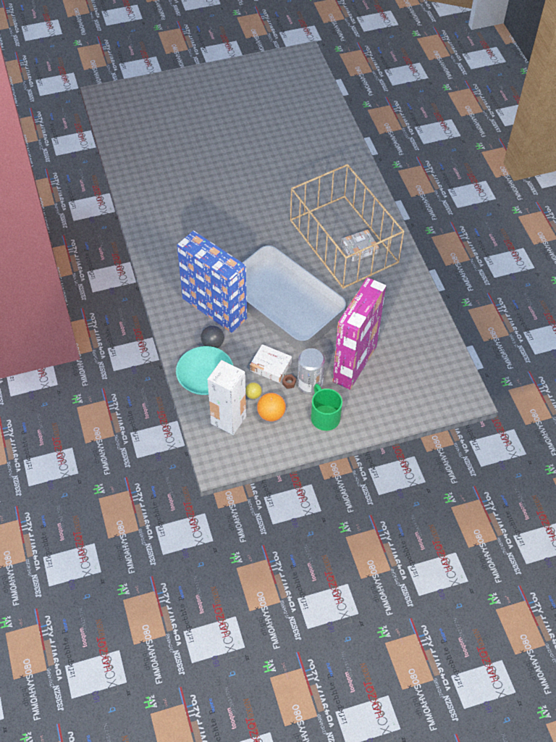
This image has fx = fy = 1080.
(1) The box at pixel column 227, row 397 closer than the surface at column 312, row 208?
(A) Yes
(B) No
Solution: A
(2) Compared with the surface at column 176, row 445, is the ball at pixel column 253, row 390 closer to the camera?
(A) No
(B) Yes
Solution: B
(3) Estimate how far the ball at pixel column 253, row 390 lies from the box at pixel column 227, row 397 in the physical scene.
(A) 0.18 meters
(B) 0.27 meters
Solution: A
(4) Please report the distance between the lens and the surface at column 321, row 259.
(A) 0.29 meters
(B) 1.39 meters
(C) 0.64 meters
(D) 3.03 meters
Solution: D
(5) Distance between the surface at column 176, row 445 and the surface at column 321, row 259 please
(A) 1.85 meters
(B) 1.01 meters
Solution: B
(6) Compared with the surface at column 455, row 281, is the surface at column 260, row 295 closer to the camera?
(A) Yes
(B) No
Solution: A
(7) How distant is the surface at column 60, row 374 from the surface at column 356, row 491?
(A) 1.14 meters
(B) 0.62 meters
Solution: A
